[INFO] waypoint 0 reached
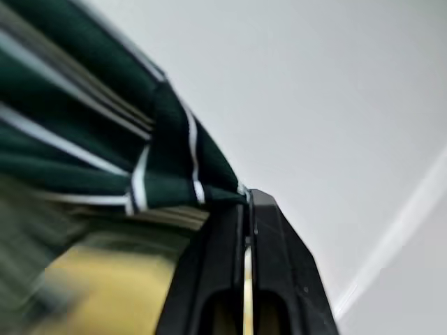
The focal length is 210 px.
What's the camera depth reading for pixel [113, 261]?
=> 125 millimeters
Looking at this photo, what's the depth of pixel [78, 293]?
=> 110 millimeters
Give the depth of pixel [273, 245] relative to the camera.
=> 63 millimeters
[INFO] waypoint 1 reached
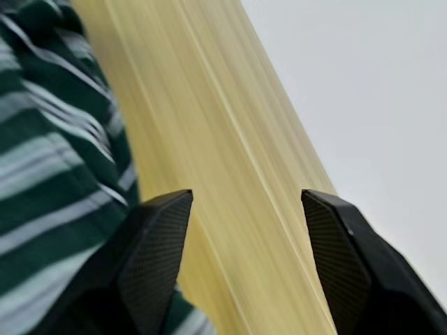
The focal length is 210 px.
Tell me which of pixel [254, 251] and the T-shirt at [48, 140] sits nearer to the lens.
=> the T-shirt at [48, 140]
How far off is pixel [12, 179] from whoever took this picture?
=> 102 millimeters
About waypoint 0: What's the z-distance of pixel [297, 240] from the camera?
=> 67 millimeters
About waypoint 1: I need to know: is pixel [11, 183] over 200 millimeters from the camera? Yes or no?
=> no
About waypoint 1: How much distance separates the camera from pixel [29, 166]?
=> 106 millimeters
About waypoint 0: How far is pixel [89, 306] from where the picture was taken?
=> 105 millimeters
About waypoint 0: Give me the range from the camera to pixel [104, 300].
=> 107 millimeters
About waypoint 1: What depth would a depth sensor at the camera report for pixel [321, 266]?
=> 78 millimeters
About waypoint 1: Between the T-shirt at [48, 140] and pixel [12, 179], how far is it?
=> 25 millimeters
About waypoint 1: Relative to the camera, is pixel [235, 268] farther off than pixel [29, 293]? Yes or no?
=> yes
